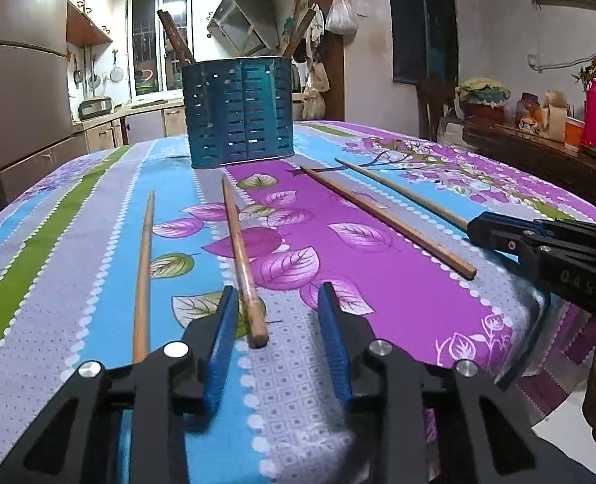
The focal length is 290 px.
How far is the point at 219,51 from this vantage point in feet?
8.935

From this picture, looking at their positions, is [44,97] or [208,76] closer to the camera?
[208,76]

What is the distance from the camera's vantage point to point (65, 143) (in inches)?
30.88

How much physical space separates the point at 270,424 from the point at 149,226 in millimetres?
179

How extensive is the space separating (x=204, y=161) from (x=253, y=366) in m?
0.313

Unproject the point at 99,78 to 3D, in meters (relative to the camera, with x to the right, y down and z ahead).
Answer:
(-2.163, -1.783, 2.291)

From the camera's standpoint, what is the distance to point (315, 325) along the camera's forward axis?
123mm

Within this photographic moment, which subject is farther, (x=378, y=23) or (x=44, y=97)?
(x=378, y=23)

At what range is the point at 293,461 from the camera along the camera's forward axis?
2.73 inches

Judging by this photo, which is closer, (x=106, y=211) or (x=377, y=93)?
(x=106, y=211)

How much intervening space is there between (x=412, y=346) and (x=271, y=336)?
0.193 ft

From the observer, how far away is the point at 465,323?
115 millimetres

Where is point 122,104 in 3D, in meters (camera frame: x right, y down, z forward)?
(-1.948, -1.523, 2.577)

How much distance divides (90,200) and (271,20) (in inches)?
88.44

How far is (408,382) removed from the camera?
0.064m

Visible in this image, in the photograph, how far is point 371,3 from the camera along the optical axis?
118.6 centimetres

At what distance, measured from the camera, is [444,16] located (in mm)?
1496
